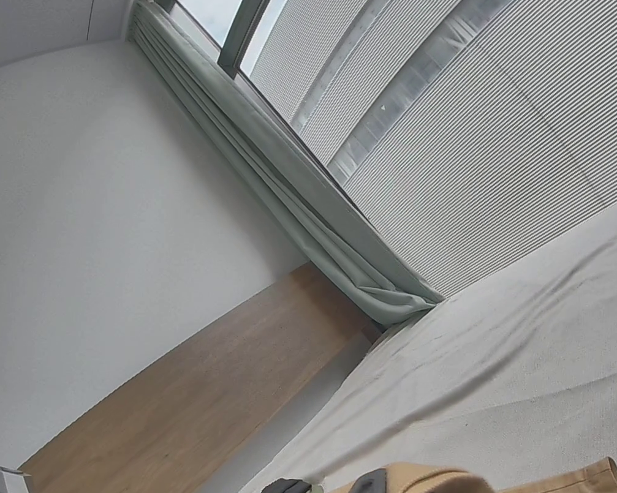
Q: By what amount is the surface at (306, 119) deeper than the surface at (296, 400) in cm? Round it. Spell it out.
A: thirty-three centimetres
Q: what depth is the surface at (510, 349) at
[cm] Round it. Spell it out.
A: forty-three centimetres
Q: From where the camera stands, is the surface at (155, 229) or the surface at (587, 101) closer?
A: the surface at (587, 101)
Q: I want to know how far the surface at (282, 190) is from the surface at (217, 176). [cm] Round it. Spell it out.
A: thirty-nine centimetres
Q: From where this photo was taken, how far away is the surface at (217, 176) in cm? Round it. Spell it out.
A: one hundred fifty-five centimetres
